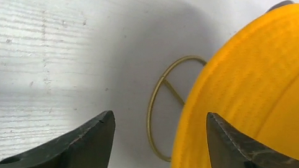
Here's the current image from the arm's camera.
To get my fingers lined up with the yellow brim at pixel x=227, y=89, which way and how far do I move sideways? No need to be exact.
5cm right.

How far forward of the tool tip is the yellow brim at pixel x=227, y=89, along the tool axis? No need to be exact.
3cm.

